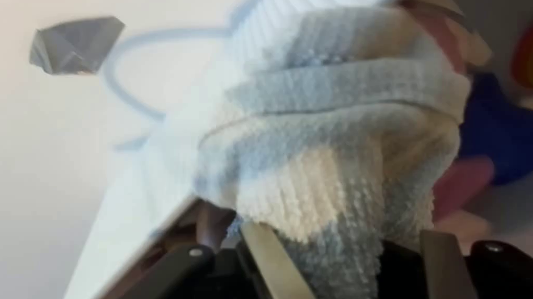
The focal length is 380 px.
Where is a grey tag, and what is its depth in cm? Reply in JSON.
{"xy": [76, 45], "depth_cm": 28.6}
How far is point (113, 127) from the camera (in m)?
0.326
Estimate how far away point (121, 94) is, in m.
0.309
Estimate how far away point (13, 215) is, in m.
0.381
